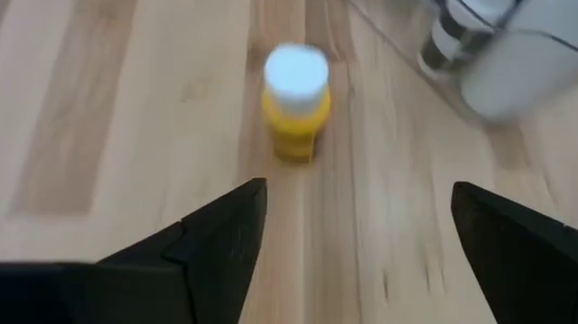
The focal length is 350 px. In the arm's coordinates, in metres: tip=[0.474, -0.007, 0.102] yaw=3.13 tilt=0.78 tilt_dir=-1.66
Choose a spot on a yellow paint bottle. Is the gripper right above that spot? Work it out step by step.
Yellow paint bottle: pixel (297, 101)
Where the gripper would land: (332, 242)
Offset right in the image ~ -0.023 m
Offset up in the image ~ 0.045 m
Image right, in the arm's axes = (cos(yaw), sin(yaw)) = (cos(3.13), sin(3.13)) = (-1.000, 0.012)
Image up, in the arm's axes = (-sin(yaw), cos(yaw)) = (-0.012, -1.000)
Move = offset right * image right + offset up * image up = -0.023 * (-1.000, 0.012) + 0.045 * (-0.012, -1.000) = (0.022, -0.045) m
Target = tip + move = (0.474, -0.007) + (0.022, -0.045) = (0.496, -0.052) m
Distance to move = sqrt(0.022**2 + (-0.045)**2) = 0.050 m
Lined up (within 0.02 m)? 0.050 >= 0.02, so no
